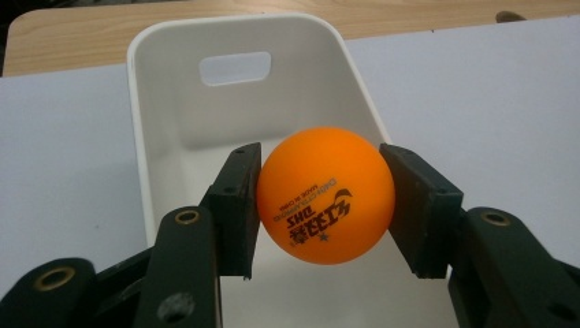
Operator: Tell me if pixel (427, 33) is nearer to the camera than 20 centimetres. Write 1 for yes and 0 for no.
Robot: 0
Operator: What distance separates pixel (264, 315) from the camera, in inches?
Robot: Pixel (264, 315) sits about 6.9 inches away.
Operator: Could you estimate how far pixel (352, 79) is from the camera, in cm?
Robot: Maybe 14.0 centimetres.
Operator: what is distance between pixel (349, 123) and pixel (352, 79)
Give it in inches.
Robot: It's about 0.9 inches.
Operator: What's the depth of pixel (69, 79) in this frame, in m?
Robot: About 0.230 metres.
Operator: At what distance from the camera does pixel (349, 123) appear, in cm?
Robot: Depth: 15.1 centimetres.
